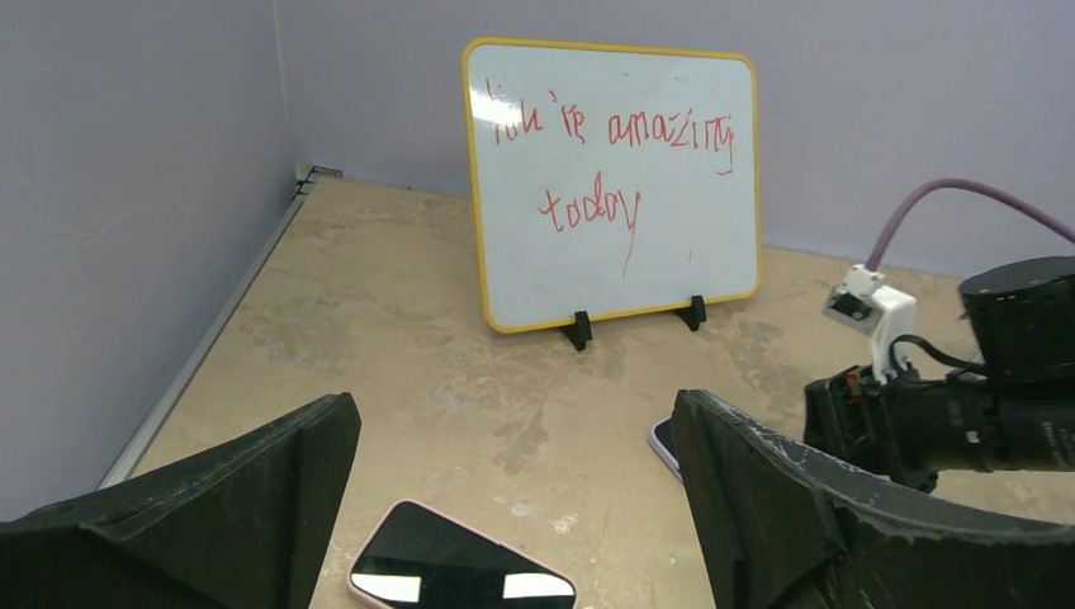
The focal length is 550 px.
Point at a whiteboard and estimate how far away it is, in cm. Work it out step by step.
Pixel: (612, 189)
Edges: (609, 45), (615, 316)
Apparent size = √((615 − 609)² + (316 − 45)²) = 271 px
Actual size ≈ 27.5 cm
Distance from the camera = focal length × actual size ÷ apparent size = 550 × 27.5 ÷ 271 = 55.8 cm
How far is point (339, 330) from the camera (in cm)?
53.0
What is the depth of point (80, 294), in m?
0.37
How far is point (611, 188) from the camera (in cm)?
56.7
